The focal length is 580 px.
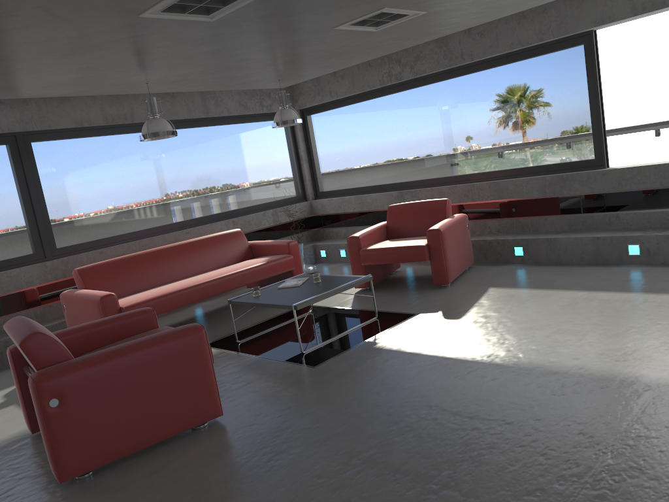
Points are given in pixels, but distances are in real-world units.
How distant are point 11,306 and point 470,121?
5.92 meters

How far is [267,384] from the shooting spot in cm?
435

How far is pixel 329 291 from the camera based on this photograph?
16.9ft

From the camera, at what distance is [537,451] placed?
2.84m

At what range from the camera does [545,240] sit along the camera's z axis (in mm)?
6579

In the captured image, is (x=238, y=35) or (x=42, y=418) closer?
(x=42, y=418)

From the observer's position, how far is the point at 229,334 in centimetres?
592

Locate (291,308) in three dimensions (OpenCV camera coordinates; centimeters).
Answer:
(-37, 49, 489)

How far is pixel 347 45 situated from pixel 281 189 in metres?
3.95

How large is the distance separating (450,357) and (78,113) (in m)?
5.35

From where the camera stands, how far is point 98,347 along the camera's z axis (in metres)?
4.28

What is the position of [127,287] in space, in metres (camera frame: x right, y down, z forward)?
(-2.30, 0.41, 6.45)

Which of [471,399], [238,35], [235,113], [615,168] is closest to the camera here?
[471,399]

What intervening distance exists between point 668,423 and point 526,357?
3.92ft

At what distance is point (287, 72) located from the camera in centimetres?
671

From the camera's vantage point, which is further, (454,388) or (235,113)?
(235,113)

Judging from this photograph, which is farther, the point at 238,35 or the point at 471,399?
the point at 238,35

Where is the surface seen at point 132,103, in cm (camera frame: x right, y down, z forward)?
(-260, -190, 746)

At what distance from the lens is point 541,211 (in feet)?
22.8

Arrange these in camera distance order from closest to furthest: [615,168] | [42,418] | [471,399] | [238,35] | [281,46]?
[42,418], [471,399], [238,35], [281,46], [615,168]

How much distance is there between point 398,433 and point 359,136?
20.5ft

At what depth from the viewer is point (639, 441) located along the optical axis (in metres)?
2.77

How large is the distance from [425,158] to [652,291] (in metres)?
3.83
